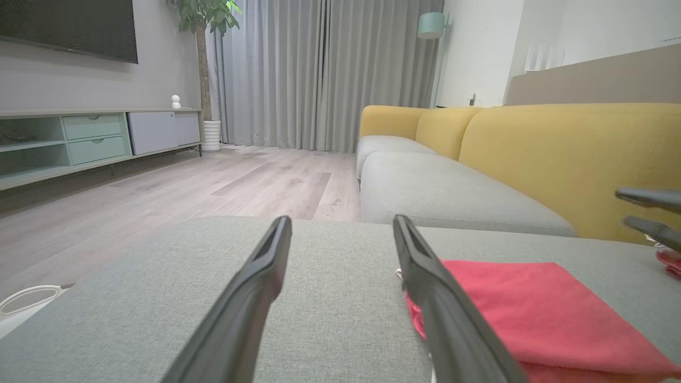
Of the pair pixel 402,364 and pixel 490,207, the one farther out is pixel 490,207.
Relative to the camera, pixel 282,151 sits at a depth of 11.1ft.
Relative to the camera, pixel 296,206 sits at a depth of 5.2ft.
